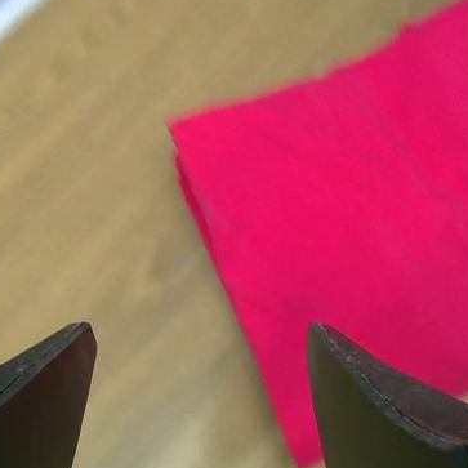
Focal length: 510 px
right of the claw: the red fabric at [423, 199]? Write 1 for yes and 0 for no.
1

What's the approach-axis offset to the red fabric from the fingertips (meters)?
0.145 metres.

